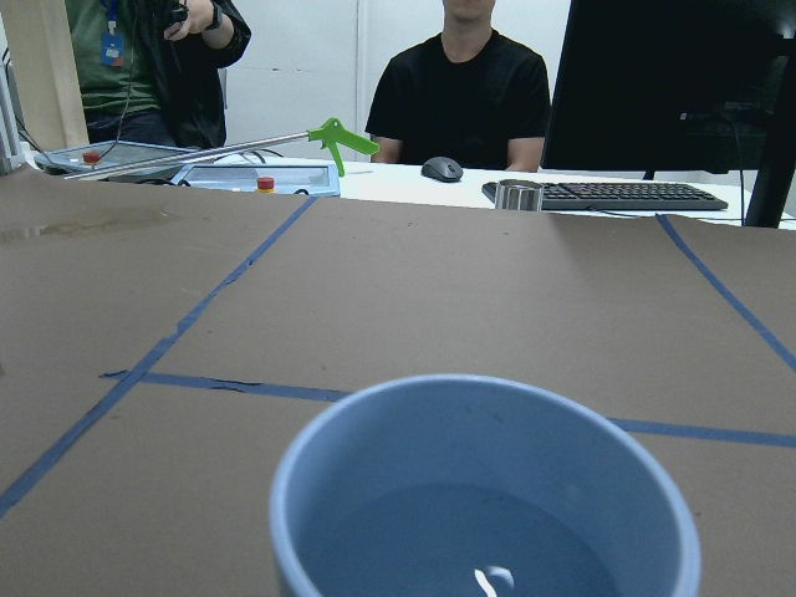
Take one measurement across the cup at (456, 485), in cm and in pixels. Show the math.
Physical size ~ 7.7 cm
Edge pixels: (273, 485), (675, 485)
Size in pixels = 675 - 273 = 402 px
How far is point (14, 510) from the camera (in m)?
0.234
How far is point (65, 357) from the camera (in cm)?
34.3
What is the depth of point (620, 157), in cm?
73.0
